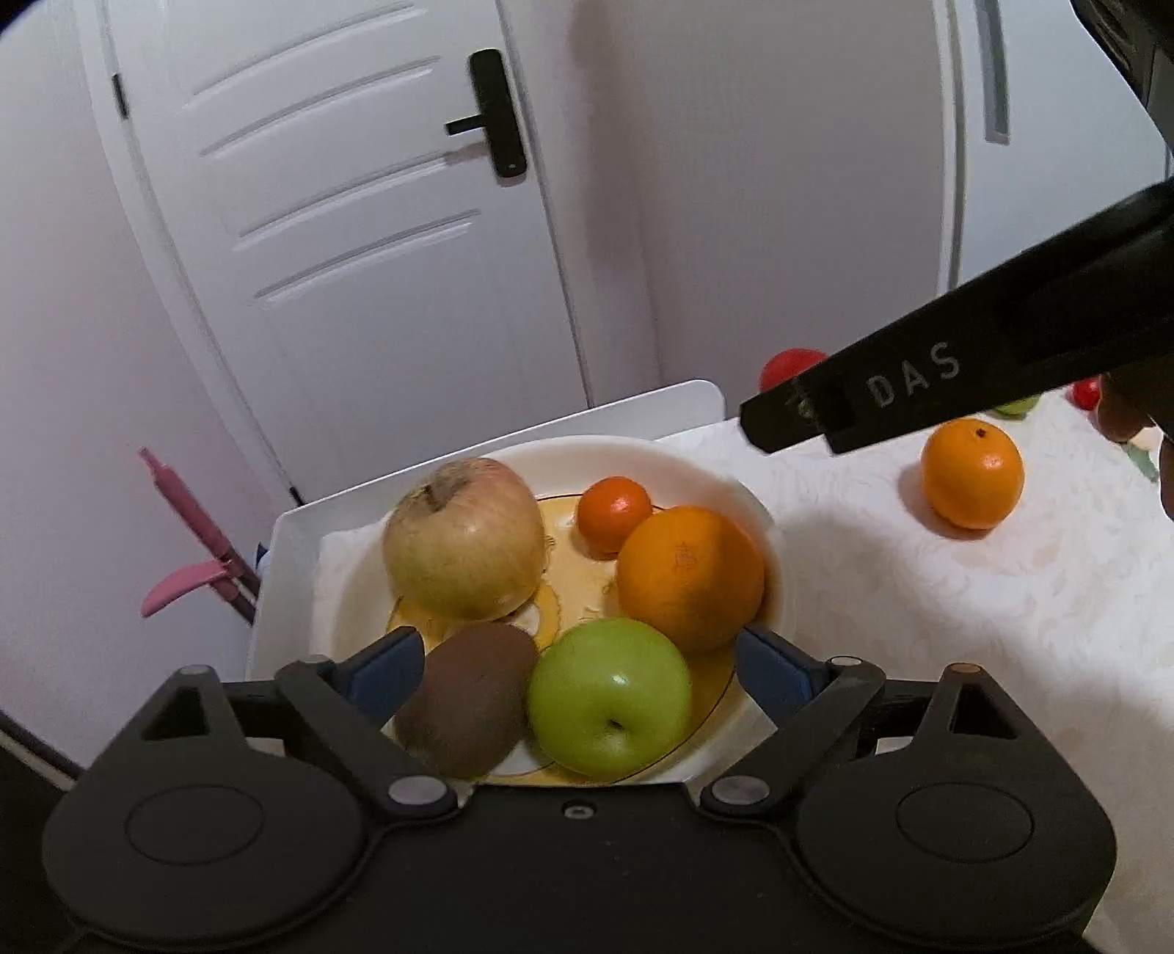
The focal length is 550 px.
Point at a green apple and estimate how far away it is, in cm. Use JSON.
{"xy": [609, 697], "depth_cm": 15.6}
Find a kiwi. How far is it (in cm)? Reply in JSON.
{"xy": [462, 720], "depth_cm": 17.1}
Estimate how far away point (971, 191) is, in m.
0.336
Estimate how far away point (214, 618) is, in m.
0.813
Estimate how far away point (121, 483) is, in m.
0.635
